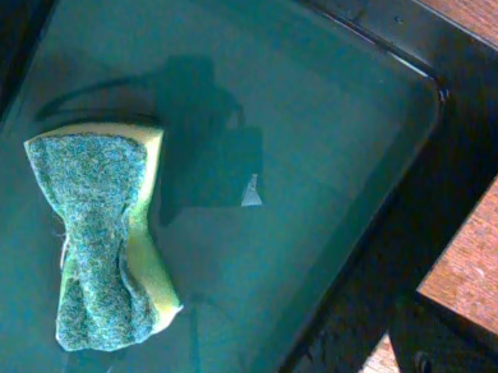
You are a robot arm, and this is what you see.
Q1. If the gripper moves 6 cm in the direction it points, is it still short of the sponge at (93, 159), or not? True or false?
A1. true

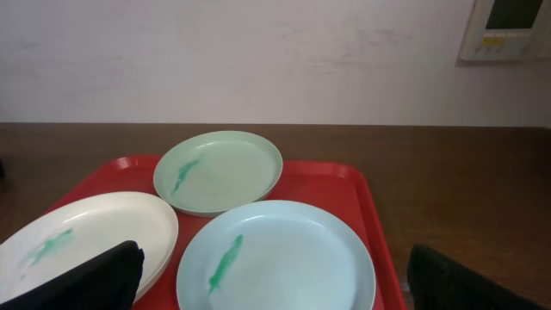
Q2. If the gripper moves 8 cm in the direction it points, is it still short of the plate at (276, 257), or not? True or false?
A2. true

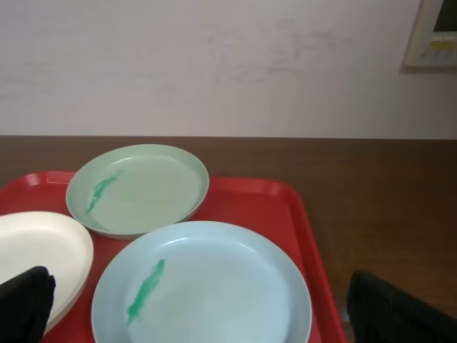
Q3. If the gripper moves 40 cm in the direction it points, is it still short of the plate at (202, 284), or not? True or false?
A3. false

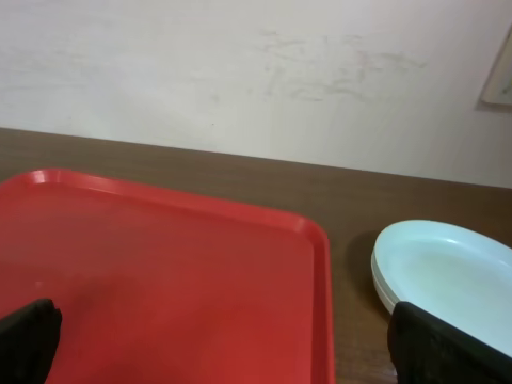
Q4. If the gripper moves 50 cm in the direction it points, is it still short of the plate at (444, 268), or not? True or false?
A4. false

